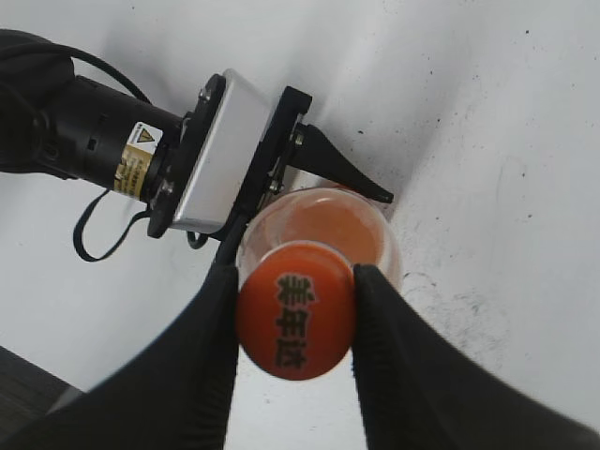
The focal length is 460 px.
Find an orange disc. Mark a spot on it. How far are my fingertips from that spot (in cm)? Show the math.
Where the fingertips would meet: at (297, 304), depth ~ 12.1 cm
Orange disc: at (296, 307), depth ~ 10.6 cm
Ahead = object depth - fingertip depth = 10.6 - 12.1 = -1.5 cm
Right of the fingertips ~ 0.0 cm
Down from the fingertips ~ -0.3 cm
Total distance = sqrt(ahead**2 + right**2 + down**2) = sqrt((-1.5)**2 + 0.0**2 + (-0.3)**2) = 1.5 cm
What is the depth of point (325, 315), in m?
0.11
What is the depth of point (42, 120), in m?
0.24
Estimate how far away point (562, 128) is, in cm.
31.4
